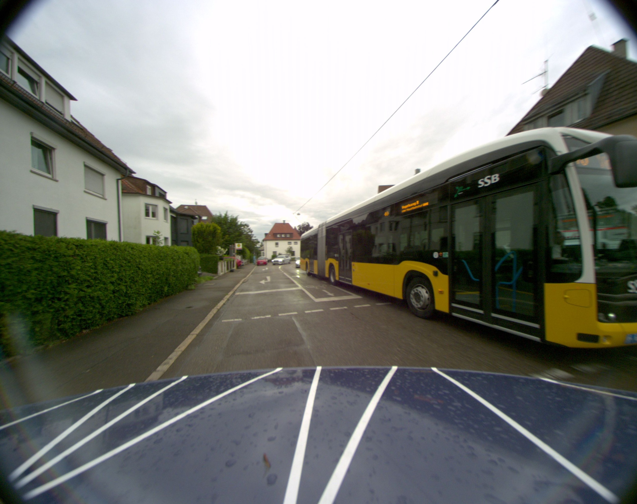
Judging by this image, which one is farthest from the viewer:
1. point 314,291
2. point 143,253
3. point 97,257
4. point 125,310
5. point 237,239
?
point 237,239

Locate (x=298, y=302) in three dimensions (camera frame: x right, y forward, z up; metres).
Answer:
(-0.73, 7.91, -1.67)

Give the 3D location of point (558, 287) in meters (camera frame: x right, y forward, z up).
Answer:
(2.98, 2.79, -0.41)

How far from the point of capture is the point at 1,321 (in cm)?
316

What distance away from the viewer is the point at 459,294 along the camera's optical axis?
3967mm

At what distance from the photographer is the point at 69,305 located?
4.19 m

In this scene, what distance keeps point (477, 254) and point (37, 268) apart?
898 cm

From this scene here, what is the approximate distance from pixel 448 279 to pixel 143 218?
2515 centimetres

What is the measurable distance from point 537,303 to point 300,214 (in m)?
27.8

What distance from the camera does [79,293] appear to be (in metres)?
4.35

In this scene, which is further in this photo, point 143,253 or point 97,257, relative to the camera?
point 143,253

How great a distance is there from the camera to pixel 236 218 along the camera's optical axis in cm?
4153

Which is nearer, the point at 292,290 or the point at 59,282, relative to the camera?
the point at 59,282

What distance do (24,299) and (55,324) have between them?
860mm

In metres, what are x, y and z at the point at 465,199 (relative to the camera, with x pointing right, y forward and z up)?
(2.44, 3.75, 0.92)

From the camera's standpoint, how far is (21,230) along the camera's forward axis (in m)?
8.32

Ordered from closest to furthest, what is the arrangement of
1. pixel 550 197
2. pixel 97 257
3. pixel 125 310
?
1. pixel 550 197
2. pixel 97 257
3. pixel 125 310

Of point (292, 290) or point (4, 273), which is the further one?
point (292, 290)

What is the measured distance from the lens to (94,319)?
484 cm

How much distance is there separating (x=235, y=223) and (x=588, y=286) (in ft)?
135

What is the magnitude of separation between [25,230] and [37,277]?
827 centimetres

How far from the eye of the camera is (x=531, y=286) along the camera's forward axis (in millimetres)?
2887

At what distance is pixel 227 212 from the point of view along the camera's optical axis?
41.4 meters
